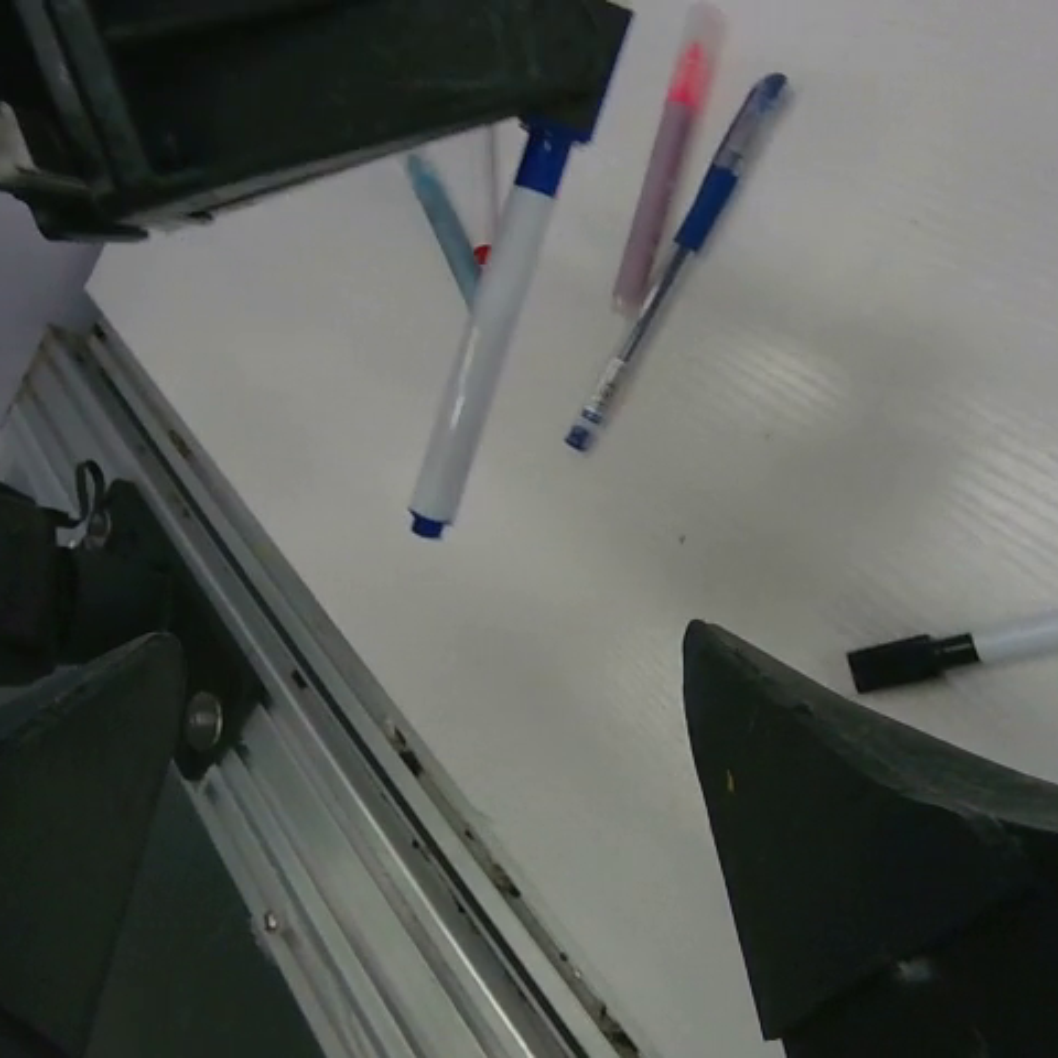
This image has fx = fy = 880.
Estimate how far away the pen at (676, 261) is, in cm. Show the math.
Actual size ≈ 14.9 cm
Edge pixels: (578, 448), (778, 72)
Apparent size = √((778 − 578)² + (448 − 72)²) = 426 px
Distance from the camera = focal length × actual size / apparent size = 880 × 14.9 / 426 = 30.8 cm
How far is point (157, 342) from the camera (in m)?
0.556
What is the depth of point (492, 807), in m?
0.338
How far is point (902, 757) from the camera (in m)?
0.087
